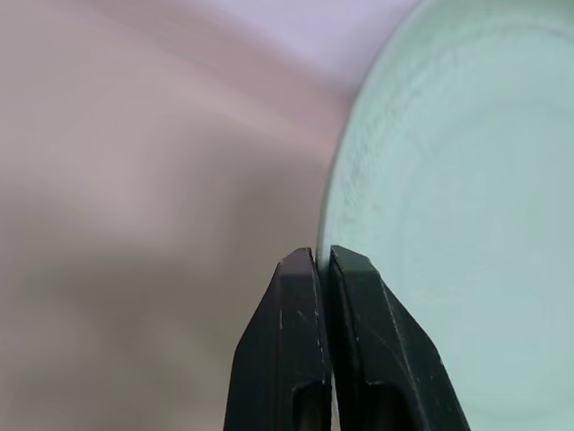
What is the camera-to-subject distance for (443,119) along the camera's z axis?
127 mm

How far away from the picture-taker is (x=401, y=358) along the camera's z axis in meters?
0.06

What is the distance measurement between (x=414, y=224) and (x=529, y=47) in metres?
0.08

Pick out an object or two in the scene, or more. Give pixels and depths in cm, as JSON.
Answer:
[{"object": "green plate", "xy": [474, 236], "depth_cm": 12.9}]

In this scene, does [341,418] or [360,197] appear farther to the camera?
[360,197]

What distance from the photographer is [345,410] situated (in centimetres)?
6.8

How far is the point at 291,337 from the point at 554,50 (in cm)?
14.8

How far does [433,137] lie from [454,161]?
0.036 feet

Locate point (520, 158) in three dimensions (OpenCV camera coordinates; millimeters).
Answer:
(82, -20, 140)

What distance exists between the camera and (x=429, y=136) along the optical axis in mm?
126

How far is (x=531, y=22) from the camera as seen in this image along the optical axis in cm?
13.8

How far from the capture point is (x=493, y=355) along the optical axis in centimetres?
13.3

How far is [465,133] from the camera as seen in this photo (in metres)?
0.13

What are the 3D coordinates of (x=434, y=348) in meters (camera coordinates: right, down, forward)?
(0.025, 0.022, 0.066)

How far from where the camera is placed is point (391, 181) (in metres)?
0.12

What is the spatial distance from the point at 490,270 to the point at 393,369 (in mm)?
85

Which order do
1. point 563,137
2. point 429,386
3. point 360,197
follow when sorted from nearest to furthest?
point 429,386 → point 360,197 → point 563,137

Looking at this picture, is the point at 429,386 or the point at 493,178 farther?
the point at 493,178
